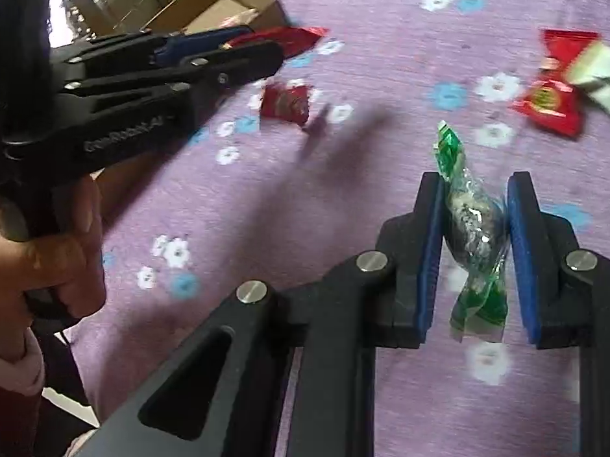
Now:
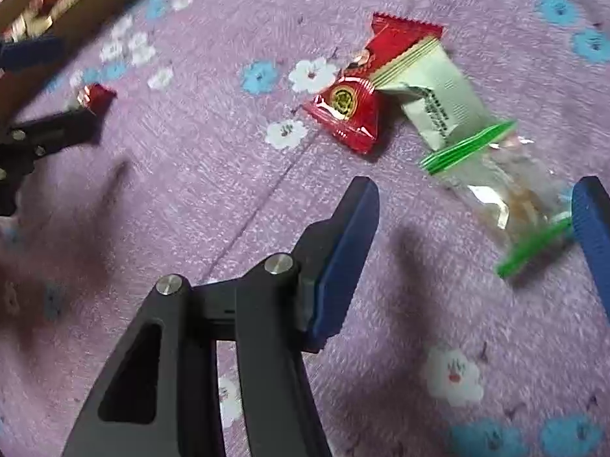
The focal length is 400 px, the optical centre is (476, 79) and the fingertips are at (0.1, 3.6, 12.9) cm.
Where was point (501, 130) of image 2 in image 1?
out of view
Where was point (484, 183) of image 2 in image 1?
out of view
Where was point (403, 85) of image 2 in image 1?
[593, 78]
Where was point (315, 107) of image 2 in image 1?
[522, 108]
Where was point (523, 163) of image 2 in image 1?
out of view
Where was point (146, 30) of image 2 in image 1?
[299, 75]
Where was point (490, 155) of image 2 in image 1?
out of view
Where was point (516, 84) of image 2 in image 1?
out of view
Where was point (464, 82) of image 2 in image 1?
out of view
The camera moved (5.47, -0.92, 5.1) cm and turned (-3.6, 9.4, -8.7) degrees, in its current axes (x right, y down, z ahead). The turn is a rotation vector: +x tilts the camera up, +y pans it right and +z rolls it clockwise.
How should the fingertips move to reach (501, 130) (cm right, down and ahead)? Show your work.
Same point in image 1: out of view, so can't triangulate
Depth by eye ≈ 15.0 cm
Right of the camera = (x - centre x) · depth / focal length = (501 - 476) · 15.0 / 400 = 0.9 cm
Down from the camera = (y - centre y) · depth / focal length = (130 - 79) · 15.0 / 400 = 1.9 cm
Offset = (right, down, depth) - fingertips = (0.9, 1.9, 15.0) - (0.1, 3.6, 12.9) = (0.8, -1.7, 2.1) cm
Is that point where the fingertips would close? no
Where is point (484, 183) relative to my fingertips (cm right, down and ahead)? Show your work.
Same point in image 1: out of view, so can't triangulate
Depth by eye ≈ 13.0 cm
Right of the camera = (x - centre x) · depth / focal length = (484 - 476) · 13.0 / 400 = 0.3 cm
Down from the camera = (y - centre y) · depth / focal length = (183 - 79) · 13.0 / 400 = 3.4 cm
Offset = (right, down, depth) - fingertips = (0.3, 3.4, 13.0) - (0.1, 3.6, 12.9) = (0.2, -0.2, 0.1) cm
Is that point where the fingertips would close? yes
